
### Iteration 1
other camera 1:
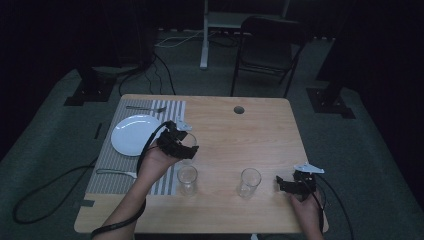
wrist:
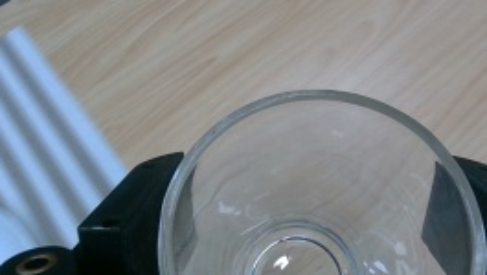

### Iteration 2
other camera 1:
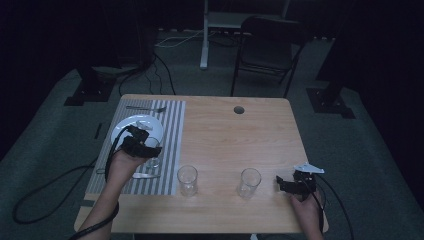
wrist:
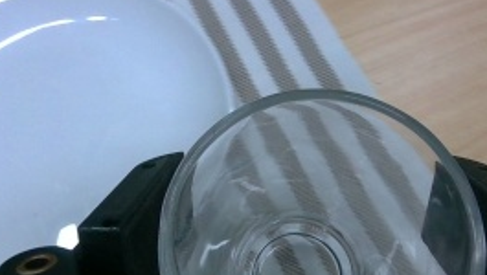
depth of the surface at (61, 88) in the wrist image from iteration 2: 247 millimeters
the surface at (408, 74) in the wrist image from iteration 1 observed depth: 305 millimeters
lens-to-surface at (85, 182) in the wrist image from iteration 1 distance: 299 millimeters
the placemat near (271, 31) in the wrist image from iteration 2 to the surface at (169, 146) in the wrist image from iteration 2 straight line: 96 millimeters
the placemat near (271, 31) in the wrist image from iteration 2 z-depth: 255 millimeters
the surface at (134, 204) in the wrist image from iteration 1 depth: 79 millimeters
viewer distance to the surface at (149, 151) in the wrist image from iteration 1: 304 millimeters
